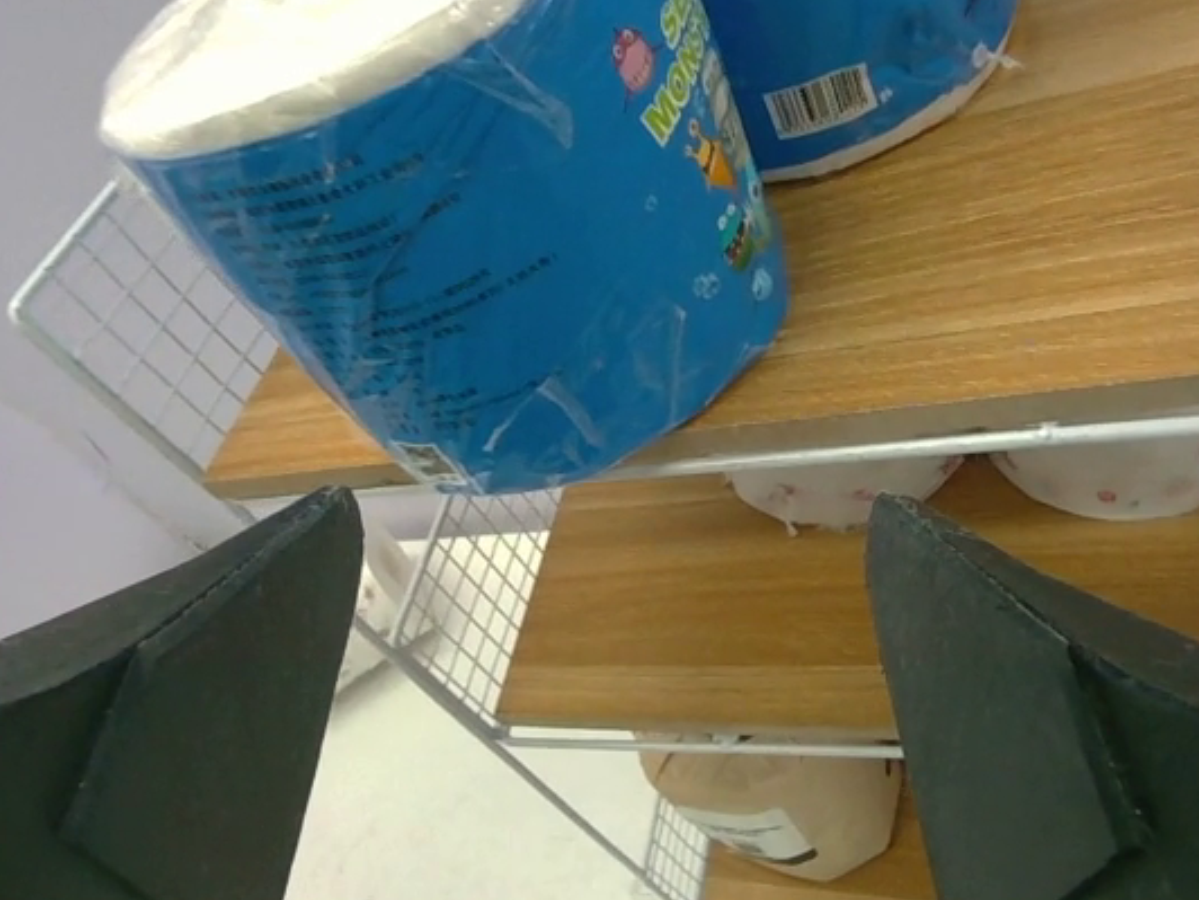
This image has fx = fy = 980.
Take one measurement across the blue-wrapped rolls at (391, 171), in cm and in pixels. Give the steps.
Real size ≈ 10.4 cm
Edges: (191, 238), (720, 62)
Size in the image = √((720 - 191)² + (238 - 62)²) = 558 px
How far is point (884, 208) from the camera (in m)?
0.233
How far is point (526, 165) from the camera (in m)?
0.163
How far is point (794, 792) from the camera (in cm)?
45.0
